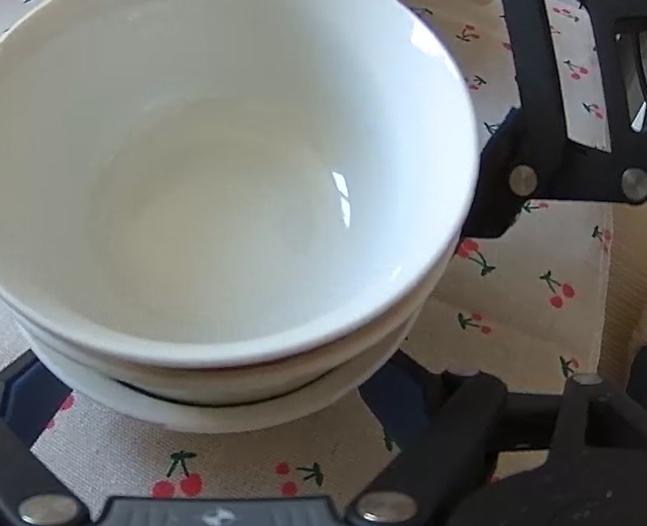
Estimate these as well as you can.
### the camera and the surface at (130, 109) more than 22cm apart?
No

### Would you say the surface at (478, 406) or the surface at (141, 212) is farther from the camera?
surface at (141, 212)

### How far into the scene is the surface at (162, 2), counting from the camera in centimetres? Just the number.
13.2

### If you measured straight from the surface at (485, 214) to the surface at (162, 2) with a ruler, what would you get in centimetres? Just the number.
9.7

